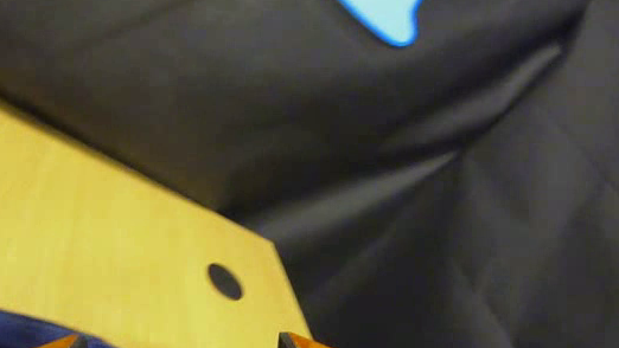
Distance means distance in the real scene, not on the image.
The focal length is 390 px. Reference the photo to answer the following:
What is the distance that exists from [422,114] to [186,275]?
1.567ft

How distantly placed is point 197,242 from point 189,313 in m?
0.148

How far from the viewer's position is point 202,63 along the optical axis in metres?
0.387

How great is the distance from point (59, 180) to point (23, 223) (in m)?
0.091

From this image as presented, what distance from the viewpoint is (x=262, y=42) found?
1.325ft

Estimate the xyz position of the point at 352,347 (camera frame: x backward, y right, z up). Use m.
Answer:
(-0.745, 0.119, -0.416)

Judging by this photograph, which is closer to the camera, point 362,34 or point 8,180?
point 8,180

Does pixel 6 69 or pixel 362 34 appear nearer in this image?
pixel 6 69

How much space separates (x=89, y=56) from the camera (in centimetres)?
32.3

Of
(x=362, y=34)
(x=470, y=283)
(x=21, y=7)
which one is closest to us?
(x=21, y=7)

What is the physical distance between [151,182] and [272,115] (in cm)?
19.2

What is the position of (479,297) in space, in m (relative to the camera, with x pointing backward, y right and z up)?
(-0.671, 0.360, -0.265)

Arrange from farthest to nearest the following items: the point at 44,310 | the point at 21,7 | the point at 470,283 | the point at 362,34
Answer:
the point at 470,283
the point at 362,34
the point at 21,7
the point at 44,310

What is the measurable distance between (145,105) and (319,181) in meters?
0.330

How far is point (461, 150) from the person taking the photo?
792 millimetres

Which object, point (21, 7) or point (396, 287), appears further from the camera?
point (396, 287)

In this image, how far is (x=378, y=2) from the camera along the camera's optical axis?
17.20 inches

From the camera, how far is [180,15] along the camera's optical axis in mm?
341

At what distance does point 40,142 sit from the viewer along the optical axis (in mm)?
328

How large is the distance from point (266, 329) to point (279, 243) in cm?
27.5

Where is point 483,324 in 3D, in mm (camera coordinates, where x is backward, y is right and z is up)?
(-634, 365, -315)

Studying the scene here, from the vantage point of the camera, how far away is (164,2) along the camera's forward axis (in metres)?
0.324

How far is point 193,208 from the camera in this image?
52.5 centimetres
